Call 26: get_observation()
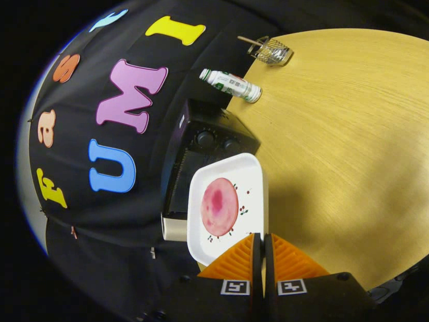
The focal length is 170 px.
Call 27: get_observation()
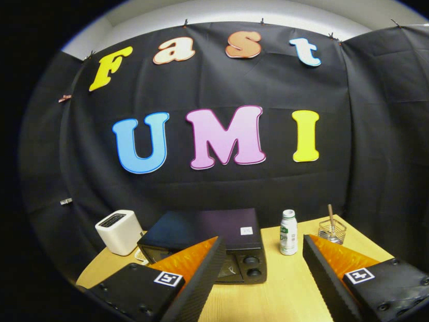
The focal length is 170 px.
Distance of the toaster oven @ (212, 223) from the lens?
18.2 in or so.
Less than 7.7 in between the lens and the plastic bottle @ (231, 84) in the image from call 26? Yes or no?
No
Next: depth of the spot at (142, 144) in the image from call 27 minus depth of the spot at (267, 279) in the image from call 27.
It's 19.9 in deeper.
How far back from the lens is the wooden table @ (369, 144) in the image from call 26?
I'd say 6.6 in.
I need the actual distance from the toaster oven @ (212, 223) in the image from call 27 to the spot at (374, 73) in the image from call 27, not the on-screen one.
roughly 51.9 in
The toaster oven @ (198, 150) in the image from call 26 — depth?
Its depth is about 14.9 in.
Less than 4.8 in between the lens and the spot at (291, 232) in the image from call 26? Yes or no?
No
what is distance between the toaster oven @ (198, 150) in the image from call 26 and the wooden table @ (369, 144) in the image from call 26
~13.0 in
